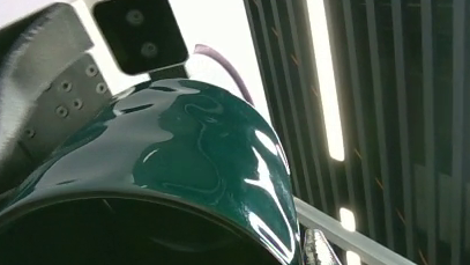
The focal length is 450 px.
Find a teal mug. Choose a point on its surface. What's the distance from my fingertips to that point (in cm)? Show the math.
Where the fingertips would meet: at (291, 238), depth: about 14.9 cm
Teal mug: at (165, 196), depth: about 10.1 cm
Ahead = object depth - fingertip depth = 10.1 - 14.9 = -4.8 cm
Right of the fingertips: about -2.9 cm
Down from the fingertips: about -1.6 cm
Distance = sqrt(ahead^2 + right^2 + down^2) = sqrt((-4.8)^2 + (-2.9)^2 + (-1.6)^2) = 5.8 cm
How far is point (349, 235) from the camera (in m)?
0.917
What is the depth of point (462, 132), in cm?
201.3
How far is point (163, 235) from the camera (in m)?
0.178
